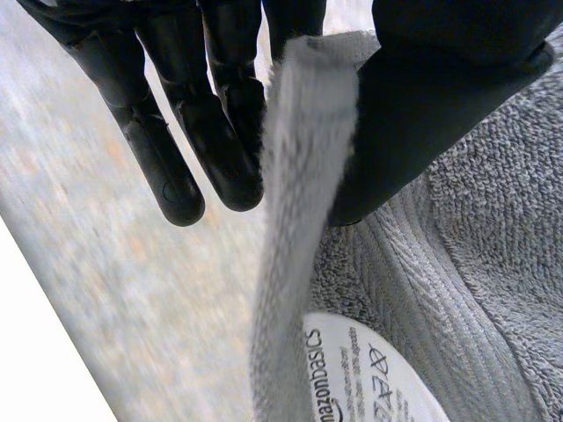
**Question:** distance camera the spot at pixel (35,339)
(Unit: millimeters)
**Answer:** Approximately 604 millimetres

**Question:** distance camera the spot at pixel (87,235)
(Unit: millimeters)
**Answer:** Approximately 650 millimetres

**Question:** distance camera the spot at pixel (233,301)
(Unit: millimeters)
**Answer:** Approximately 679 millimetres

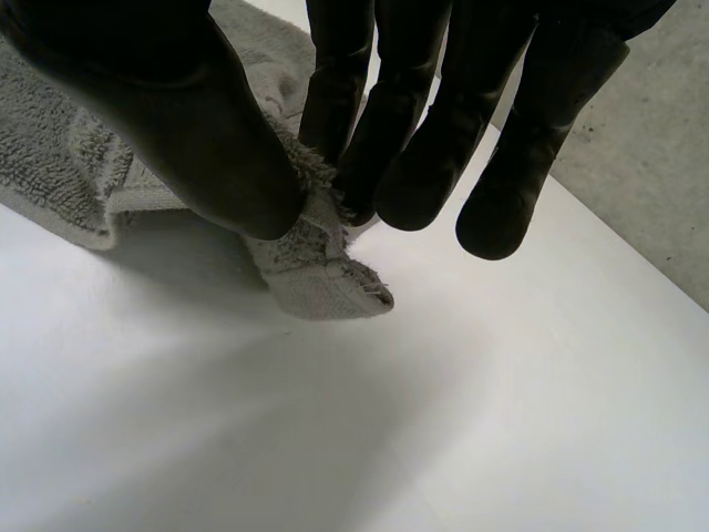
**Question:** distance camera the spot at pixel (618,195)
(Unit: millimeters)
**Answer:** Approximately 574 millimetres

**Question:** distance camera the spot at pixel (660,308)
(Unit: millimeters)
**Answer:** Approximately 439 millimetres

**Question:** distance camera the spot at pixel (460,498)
(Unit: millimeters)
**Answer:** Approximately 209 millimetres

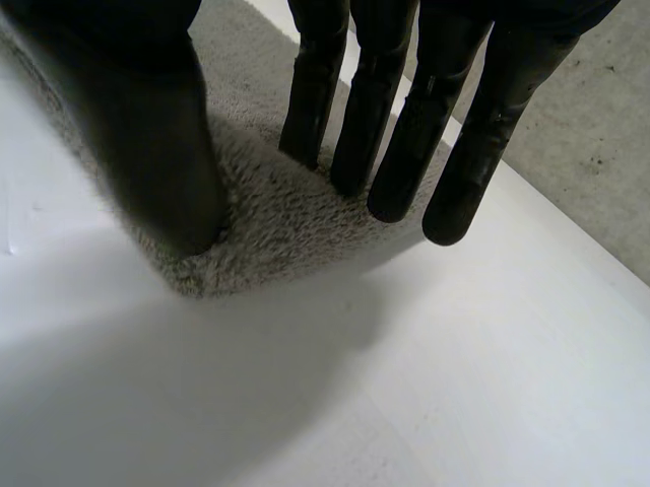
**Question:** distance camera the spot at pixel (639,138)
(Unit: millimeters)
**Answer:** Approximately 497 millimetres

**Question:** distance camera the spot at pixel (640,222)
(Unit: millimeters)
**Answer:** Approximately 511 millimetres

**Question:** distance camera the spot at pixel (584,70)
(Unit: millimeters)
**Answer:** Approximately 521 millimetres

